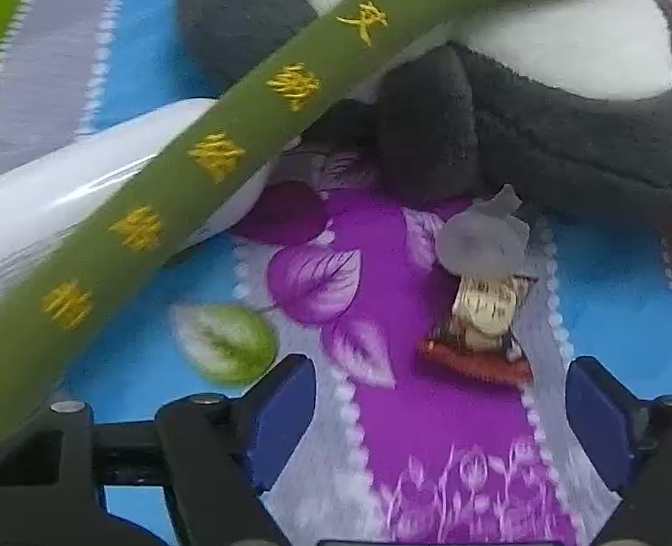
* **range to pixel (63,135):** 0.282 m
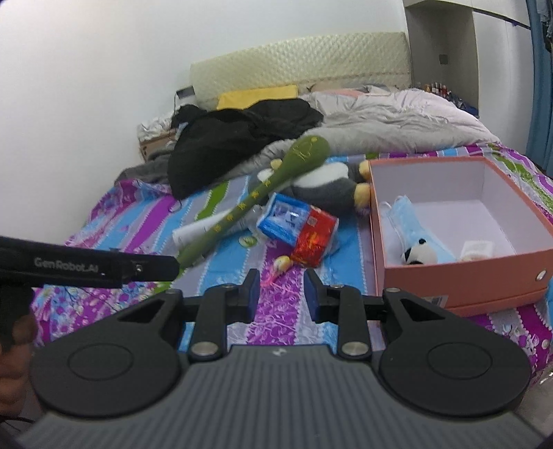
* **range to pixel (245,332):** 0.362 m
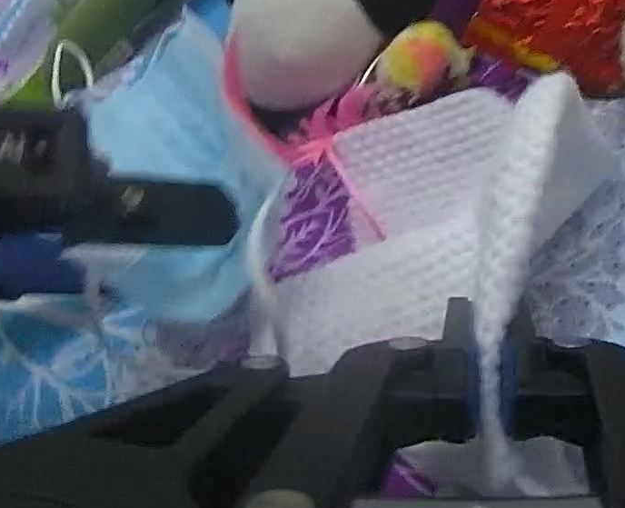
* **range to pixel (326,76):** 0.218 m
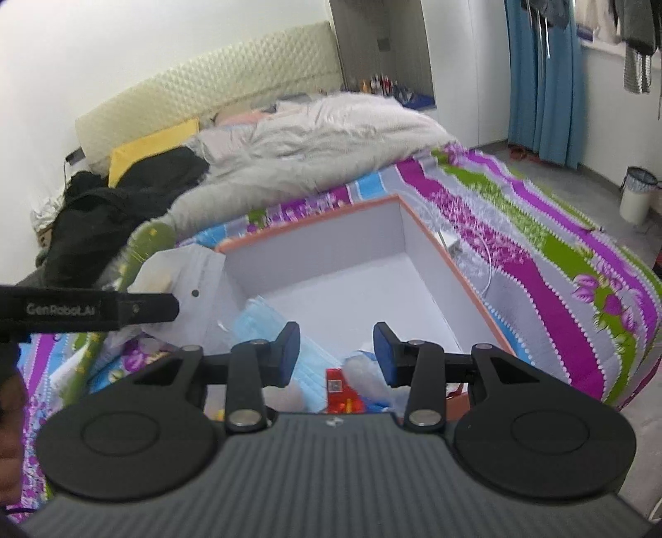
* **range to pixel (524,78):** 1.590 m
